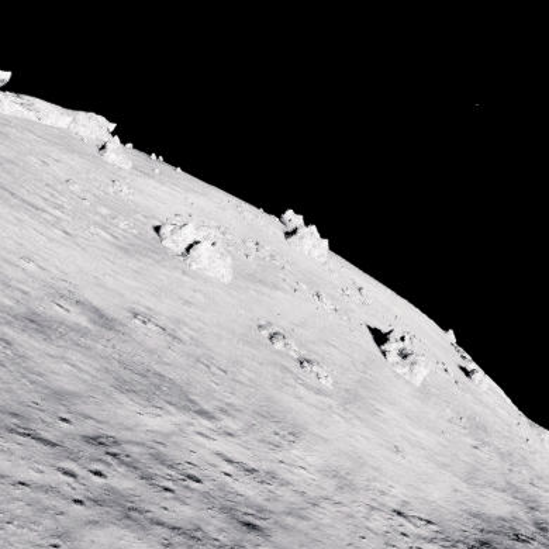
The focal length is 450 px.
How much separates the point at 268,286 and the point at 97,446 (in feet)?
102

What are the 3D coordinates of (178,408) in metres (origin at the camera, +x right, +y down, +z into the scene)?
(-4.03, 5.61, 18.18)

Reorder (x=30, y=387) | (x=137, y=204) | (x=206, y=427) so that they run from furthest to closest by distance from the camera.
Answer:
(x=137, y=204), (x=206, y=427), (x=30, y=387)

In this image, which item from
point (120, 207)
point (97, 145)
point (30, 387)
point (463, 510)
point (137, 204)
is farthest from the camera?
point (97, 145)

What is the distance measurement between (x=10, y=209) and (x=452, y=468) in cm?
3444

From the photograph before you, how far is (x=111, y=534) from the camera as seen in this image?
1021cm

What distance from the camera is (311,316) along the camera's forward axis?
1743 inches

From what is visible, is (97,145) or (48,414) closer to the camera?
(48,414)

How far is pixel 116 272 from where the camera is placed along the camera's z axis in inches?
1060

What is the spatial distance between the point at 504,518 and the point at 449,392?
25.5m

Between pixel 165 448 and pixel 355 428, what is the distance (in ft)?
54.9

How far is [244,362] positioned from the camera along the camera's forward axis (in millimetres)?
26858

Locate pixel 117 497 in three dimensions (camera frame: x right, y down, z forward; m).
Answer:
(-4.23, 6.01, 11.53)

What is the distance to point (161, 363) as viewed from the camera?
20.7 m

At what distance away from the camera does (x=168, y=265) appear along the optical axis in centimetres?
3342

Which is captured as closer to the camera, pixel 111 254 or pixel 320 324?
pixel 111 254

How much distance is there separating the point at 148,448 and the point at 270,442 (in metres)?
7.58

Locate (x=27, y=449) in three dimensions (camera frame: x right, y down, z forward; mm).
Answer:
(-6477, 4605, 11096)

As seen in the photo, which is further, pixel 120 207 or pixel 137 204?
pixel 137 204

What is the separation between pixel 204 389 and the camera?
21.2 metres

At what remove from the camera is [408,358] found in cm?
4754

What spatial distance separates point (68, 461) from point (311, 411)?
17373mm

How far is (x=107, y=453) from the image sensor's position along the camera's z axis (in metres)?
13.0
